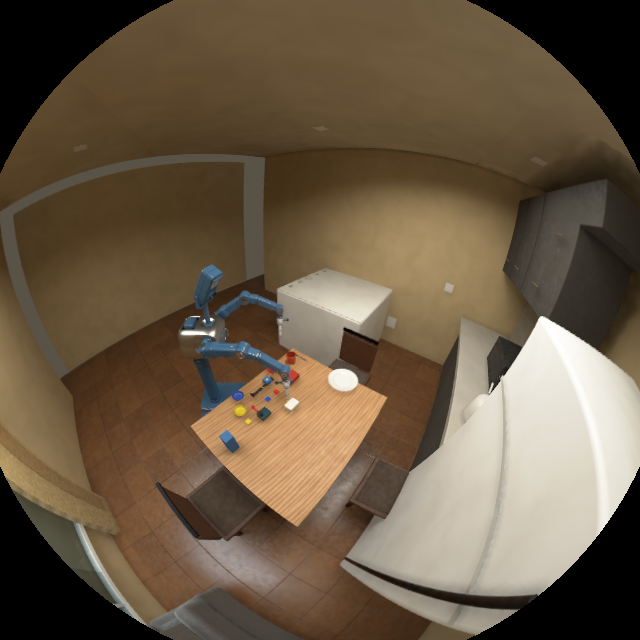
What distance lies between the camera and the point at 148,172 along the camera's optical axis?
2.170 m

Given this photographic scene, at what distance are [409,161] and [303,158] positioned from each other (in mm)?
1785

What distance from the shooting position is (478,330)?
228.7cm

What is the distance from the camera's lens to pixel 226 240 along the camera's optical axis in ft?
14.127

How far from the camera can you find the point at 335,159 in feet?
8.566

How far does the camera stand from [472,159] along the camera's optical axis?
1480 millimetres

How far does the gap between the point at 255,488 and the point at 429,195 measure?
3413 millimetres

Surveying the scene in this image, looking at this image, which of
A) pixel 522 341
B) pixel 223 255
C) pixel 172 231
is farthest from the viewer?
pixel 223 255

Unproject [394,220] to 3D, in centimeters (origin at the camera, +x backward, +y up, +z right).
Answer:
(-260.5, 138.4, 103.6)

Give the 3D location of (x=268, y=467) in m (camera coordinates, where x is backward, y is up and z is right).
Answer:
(-1.093, -0.935, -0.327)

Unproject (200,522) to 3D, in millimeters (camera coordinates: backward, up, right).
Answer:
(-730, -1262, -745)

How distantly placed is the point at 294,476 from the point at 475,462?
40.03 inches

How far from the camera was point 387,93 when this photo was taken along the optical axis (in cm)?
76.3

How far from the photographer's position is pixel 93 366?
2136 millimetres

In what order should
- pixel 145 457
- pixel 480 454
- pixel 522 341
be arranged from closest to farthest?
pixel 480 454
pixel 145 457
pixel 522 341

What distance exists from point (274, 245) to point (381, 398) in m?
3.594

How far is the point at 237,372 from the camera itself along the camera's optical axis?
8.804 ft

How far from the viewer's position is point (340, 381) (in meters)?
1.772

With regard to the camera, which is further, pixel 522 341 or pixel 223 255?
pixel 223 255

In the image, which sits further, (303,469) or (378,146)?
(378,146)

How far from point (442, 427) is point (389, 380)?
4.274ft

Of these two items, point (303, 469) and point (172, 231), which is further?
point (172, 231)

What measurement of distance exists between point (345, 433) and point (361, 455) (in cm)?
80.4
